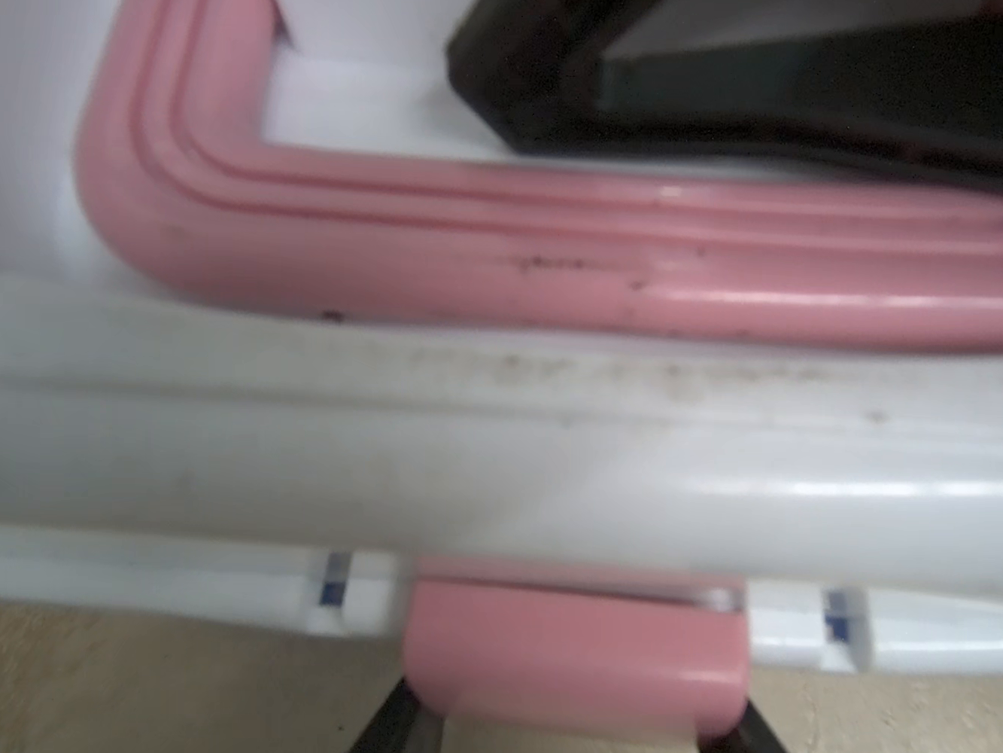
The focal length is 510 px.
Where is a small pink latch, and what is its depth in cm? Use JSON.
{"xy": [575, 647], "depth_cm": 6.9}
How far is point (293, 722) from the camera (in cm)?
14.4
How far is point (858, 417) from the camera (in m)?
0.046
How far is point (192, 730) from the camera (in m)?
0.144
